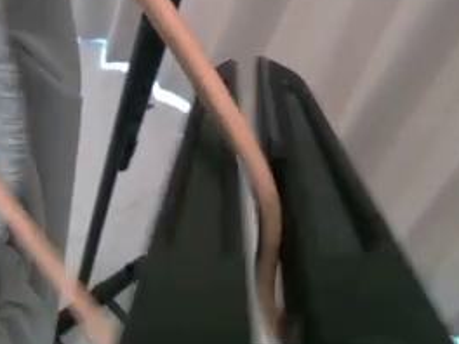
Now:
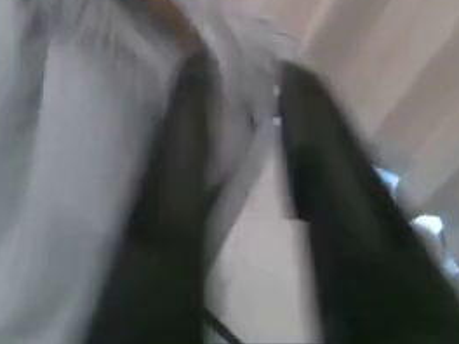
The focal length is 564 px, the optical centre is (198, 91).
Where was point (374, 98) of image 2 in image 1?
[394, 212]
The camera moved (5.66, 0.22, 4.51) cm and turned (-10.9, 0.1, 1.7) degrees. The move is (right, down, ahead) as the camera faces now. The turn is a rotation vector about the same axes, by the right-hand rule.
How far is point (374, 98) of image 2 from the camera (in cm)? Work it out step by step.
Match in image 1: (394, 212)
Lens distortion: small
With the camera's turn undone = (394, 212) rotated by (10.9, -0.1, -1.7) degrees = (391, 97)
Shift in x = 391 - 374 = 17 px
Pixels from centre = 391 - 198 = 193 px
Depth = (focal length * move right - pixels from centre * move ahead) / shift = (564 * 5.66 - 193 * 4.51) / 17 = (3192.24 - 870.43) / 17 = 2321.81 / 17 = 136.6 cm
